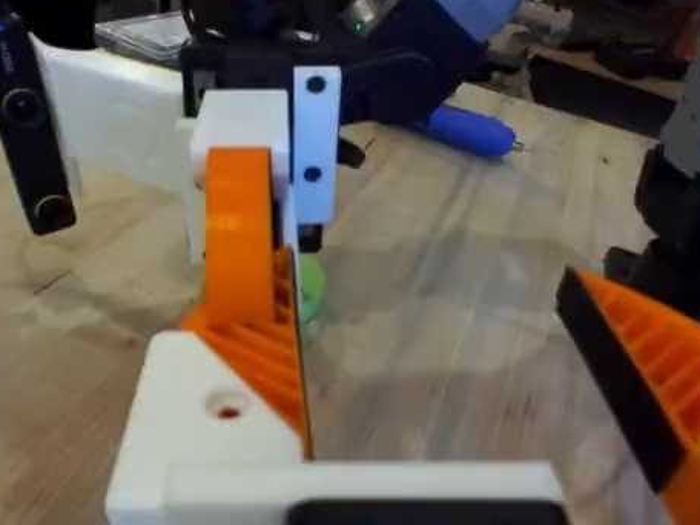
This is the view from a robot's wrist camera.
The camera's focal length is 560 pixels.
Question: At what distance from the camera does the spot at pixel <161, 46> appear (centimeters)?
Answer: 71.3 cm

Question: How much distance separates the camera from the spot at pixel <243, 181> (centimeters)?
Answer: 15.7 cm

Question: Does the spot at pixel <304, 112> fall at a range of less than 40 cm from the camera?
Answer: yes

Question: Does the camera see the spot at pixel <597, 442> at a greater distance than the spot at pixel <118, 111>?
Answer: yes

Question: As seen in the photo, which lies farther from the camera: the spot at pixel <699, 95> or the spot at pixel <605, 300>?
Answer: the spot at pixel <699, 95>

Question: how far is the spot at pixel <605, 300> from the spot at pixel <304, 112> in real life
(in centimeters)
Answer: 12.5 cm

